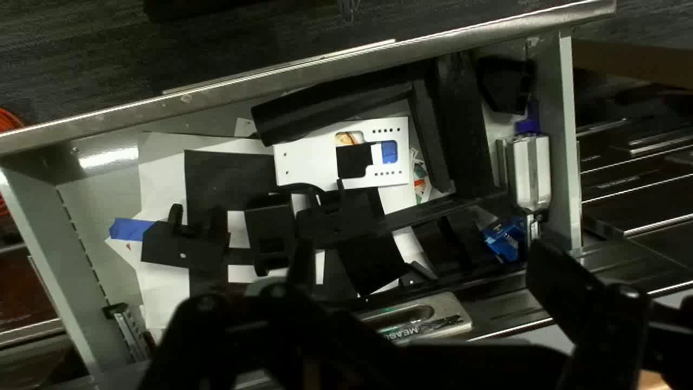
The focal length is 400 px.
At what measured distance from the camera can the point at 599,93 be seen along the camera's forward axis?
1021mm

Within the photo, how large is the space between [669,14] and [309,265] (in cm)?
137.6

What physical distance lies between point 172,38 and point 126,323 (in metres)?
0.816

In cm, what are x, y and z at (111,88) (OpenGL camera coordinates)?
(-60.6, 28.0, -101.8)

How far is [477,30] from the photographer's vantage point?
1.102 ft

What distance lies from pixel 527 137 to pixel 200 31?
34.60 inches

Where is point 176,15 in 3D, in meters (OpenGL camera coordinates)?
(-0.420, 0.445, -0.970)

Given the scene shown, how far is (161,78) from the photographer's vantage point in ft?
3.339

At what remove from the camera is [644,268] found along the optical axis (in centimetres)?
32.7

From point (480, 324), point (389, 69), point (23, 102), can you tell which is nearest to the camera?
point (480, 324)

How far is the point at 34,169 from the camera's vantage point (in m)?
0.366

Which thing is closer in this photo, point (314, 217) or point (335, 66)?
point (335, 66)

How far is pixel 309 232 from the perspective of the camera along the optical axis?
0.394 meters

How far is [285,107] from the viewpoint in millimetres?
367

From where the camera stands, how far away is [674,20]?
1.069 m

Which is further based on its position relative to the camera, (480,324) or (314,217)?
(314,217)

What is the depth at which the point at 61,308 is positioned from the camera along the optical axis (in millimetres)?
372

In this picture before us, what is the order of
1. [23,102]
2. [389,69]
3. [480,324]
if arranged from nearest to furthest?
1. [480,324]
2. [389,69]
3. [23,102]

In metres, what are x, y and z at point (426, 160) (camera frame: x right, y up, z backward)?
(0.079, 0.038, -0.402)

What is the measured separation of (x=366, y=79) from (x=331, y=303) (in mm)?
239

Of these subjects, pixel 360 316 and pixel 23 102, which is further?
pixel 23 102

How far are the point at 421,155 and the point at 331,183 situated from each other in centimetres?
10.0

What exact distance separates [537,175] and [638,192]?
13.8 centimetres
